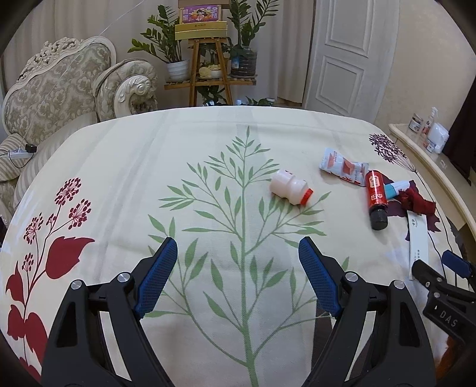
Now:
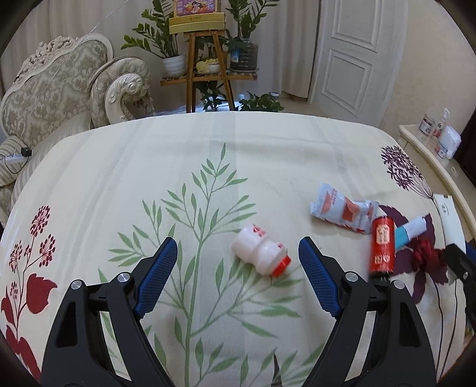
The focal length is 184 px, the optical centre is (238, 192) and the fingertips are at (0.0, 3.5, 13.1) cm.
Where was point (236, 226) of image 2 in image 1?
[268, 177]
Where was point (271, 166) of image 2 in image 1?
[286, 142]
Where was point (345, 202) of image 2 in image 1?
[343, 161]
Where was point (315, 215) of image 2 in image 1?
[323, 169]
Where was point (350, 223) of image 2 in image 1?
[348, 176]
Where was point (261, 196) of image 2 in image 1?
[282, 159]
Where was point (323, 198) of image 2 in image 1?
[328, 157]
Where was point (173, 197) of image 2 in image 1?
[214, 160]
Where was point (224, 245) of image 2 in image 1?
[261, 188]
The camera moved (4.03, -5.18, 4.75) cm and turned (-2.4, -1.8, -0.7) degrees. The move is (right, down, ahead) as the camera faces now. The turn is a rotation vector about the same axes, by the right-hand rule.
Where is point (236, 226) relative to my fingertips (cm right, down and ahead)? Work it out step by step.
Match in image 1: (268, 177)
Lens distortion: small
With the camera's turn undone = (268, 177) rotated by (2.4, 1.8, 0.7) degrees = (274, 170)
Shift in y = 170 - 226 = -56 px
Pixels from centre = 170 - 192 = -22 px
Depth = (focal length * move down - pixels from centre * move ahead) / shift = (184 * (-5.18) - (-22) * 4.75) / (-56) = (-953.12 - (-104.5)) / (-56) = -848.62 / (-56) = 15.2 cm
Right of the camera = (x - centre x) * depth / focal length = (236 - 238) * 15.2 / 184 = -0.2 cm
Down from the camera = (y - centre y) * depth / focal length = (226 - 192) * 15.2 / 184 = 2.8 cm
Offset = (right, down, depth) - fingertips = (-0.2, 2.8, 15.2) - (0.0, 3.5, 13.1) = (-0.2, -0.7, 2.1) cm
Is that point where the fingertips would close? no
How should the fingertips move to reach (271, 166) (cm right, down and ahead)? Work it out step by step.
Match in image 1: (286, 142)
Lens distortion: too large to triangulate
Depth by eye ≈ 19.3 cm
Right of the camera = (x - centre x) * depth / focal length = (271 - 238) * 19.3 / 184 = 3.5 cm
Down from the camera = (y - centre y) * depth / focal length = (166 - 192) * 19.3 / 184 = -2.7 cm
Offset = (right, down, depth) - fingertips = (3.5, -2.7, 19.3) - (0.0, 3.5, 13.1) = (3.5, -6.2, 6.2) cm
Is that point where the fingertips would close? no
